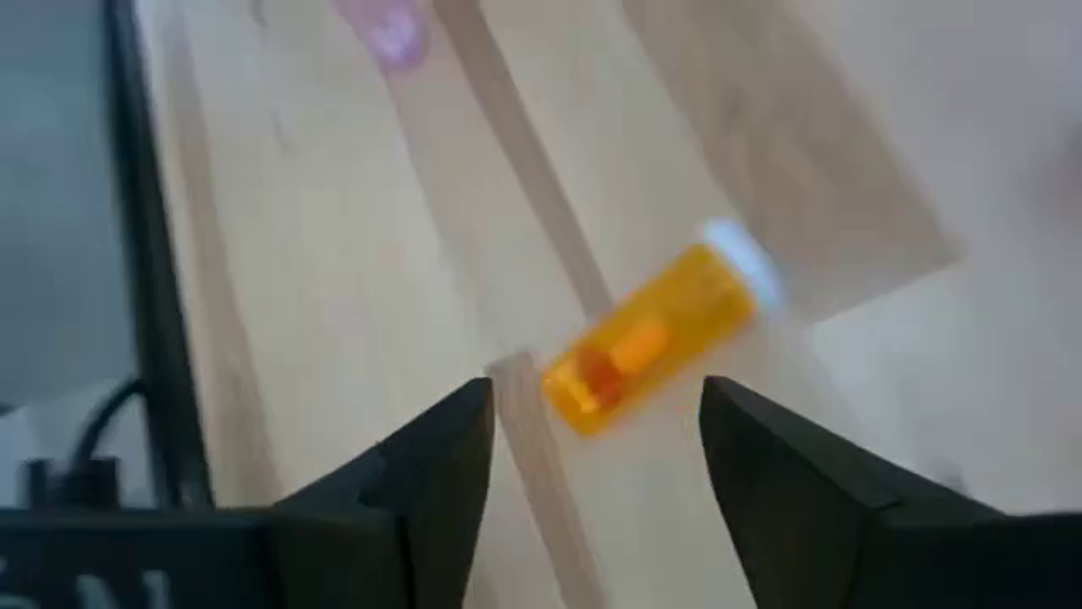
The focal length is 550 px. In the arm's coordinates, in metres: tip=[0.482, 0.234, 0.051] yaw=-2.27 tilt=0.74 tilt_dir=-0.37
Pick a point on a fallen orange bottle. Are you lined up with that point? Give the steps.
Fallen orange bottle: at (651, 339)
Going straight down, the gripper lands at: (633, 425)
Error right in the picture ≈ 0.007 m
Error up in the picture ≈ 0.021 m
Picture right, in the arm's axes = (cos(yaw), sin(yaw)) = (cos(-2.27), sin(-2.27)) = (-0.644, -0.765)
Picture up, in the arm's axes = (-sin(yaw), cos(yaw)) = (0.765, -0.644)
Move = error right * picture right + error up * picture up = 0.007 * (-0.644, -0.765) + 0.021 * (0.765, -0.644) = (0.012, -0.019) m
Target = tip + move = (0.482, 0.234) + (0.012, -0.019) = (0.494, 0.215) m
Distance to move = sqrt(0.012^2 + (-0.019)^2) = 0.022 m
Lined up (within 0.02 m)? 0.022 >= 0.02, so no
